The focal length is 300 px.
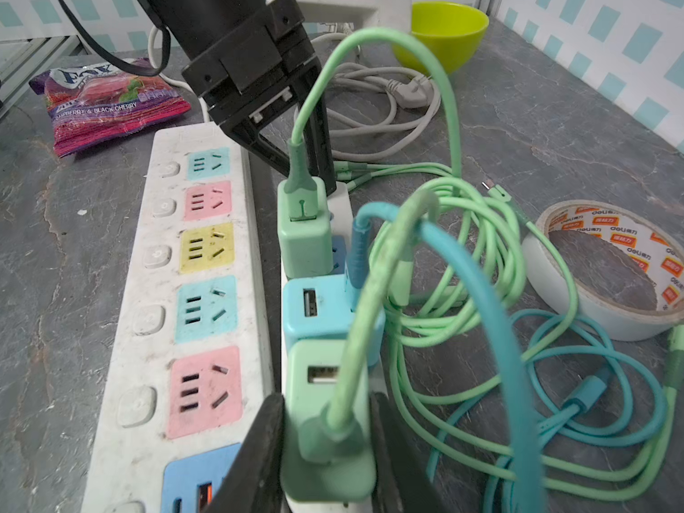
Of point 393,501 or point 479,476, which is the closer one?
point 393,501

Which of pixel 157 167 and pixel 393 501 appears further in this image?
pixel 157 167

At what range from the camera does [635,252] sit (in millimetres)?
227

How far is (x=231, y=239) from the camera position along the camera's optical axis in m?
0.198

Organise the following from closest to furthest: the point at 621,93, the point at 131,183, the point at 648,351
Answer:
1. the point at 648,351
2. the point at 131,183
3. the point at 621,93

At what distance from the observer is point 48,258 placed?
8.76 inches

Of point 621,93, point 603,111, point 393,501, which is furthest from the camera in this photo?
point 621,93

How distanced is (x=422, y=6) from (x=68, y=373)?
1.615 ft

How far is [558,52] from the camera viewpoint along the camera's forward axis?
18.03 inches

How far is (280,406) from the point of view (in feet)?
0.290

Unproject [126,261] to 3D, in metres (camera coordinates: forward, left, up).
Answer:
(0.223, 0.165, -0.004)

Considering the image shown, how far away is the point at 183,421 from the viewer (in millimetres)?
137

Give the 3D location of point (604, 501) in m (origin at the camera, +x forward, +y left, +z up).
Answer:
(0.152, -0.123, -0.107)

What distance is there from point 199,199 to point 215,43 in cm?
10.5

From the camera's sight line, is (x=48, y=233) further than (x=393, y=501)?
Yes

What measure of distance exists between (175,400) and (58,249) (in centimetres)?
18.1

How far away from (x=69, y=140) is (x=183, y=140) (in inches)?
5.10

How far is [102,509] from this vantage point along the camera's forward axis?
0.119 metres

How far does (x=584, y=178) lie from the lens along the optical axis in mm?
281

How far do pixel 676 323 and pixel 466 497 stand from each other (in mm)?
150

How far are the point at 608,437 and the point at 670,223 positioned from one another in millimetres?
188

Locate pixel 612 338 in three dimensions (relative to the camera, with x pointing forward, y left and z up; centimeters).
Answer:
(19.5, -16.5, -4.7)

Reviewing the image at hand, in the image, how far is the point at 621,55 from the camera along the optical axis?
37.7 cm
